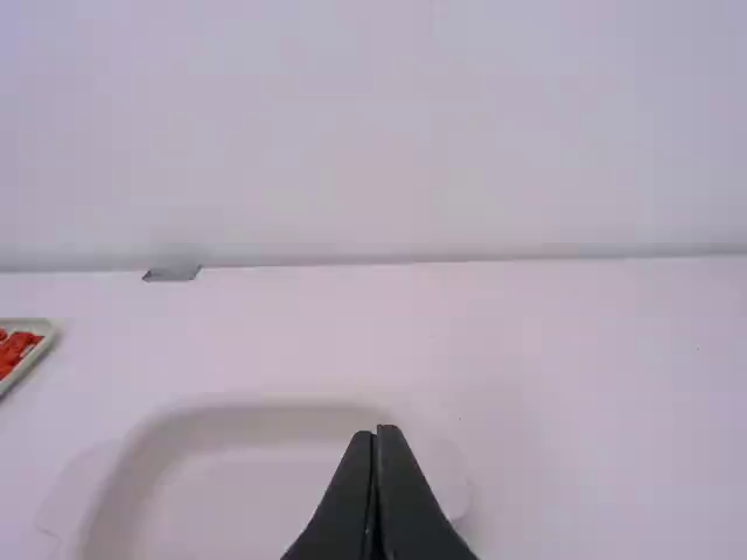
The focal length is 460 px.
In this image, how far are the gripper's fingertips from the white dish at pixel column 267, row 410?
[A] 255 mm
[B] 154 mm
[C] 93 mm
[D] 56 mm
A
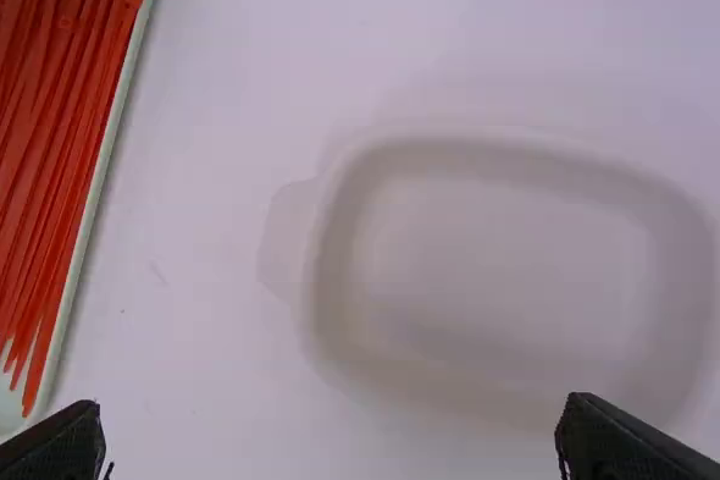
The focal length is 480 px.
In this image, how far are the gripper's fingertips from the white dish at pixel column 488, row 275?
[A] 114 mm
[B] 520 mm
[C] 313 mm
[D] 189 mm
D
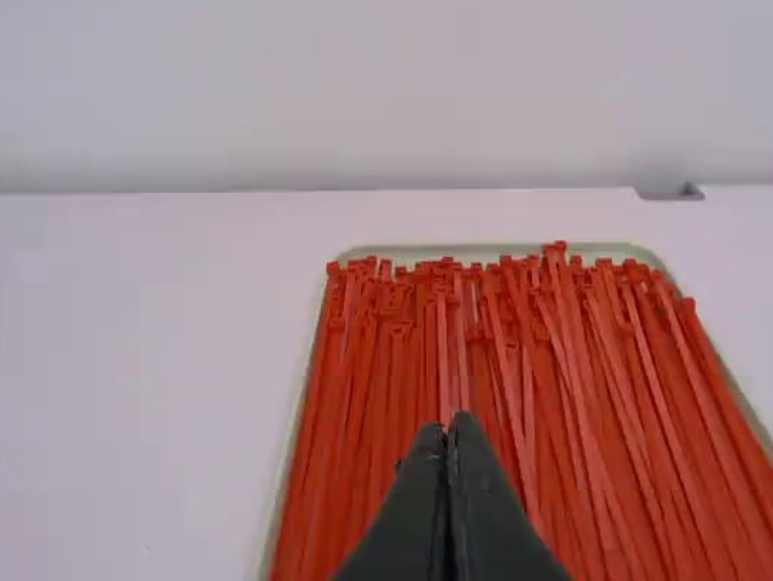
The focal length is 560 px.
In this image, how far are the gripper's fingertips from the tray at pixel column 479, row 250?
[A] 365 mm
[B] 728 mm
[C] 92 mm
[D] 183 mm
A
